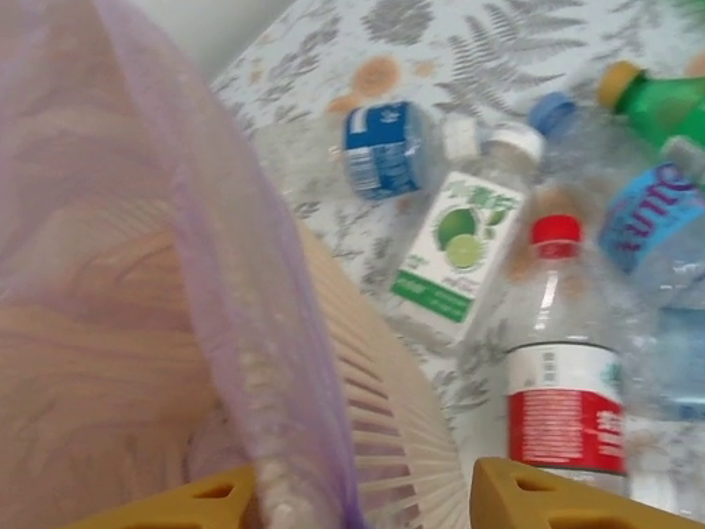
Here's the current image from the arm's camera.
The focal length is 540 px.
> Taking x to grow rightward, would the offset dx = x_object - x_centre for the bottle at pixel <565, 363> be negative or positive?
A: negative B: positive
B
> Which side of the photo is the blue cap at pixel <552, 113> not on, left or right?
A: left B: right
A
